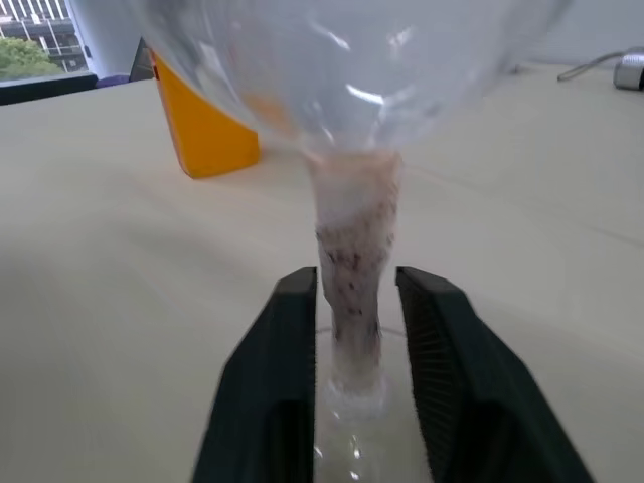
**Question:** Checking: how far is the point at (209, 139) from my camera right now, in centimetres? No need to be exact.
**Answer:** 27

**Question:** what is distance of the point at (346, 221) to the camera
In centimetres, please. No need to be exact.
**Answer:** 8

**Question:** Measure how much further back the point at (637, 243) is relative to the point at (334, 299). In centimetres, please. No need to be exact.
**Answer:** 10

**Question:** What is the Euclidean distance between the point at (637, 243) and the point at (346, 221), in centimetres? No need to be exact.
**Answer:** 18

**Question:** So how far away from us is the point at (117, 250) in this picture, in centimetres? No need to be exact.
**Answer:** 21

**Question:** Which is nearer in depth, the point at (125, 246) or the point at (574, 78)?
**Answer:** point at (125, 246)

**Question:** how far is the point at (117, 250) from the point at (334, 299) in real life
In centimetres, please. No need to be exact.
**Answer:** 17

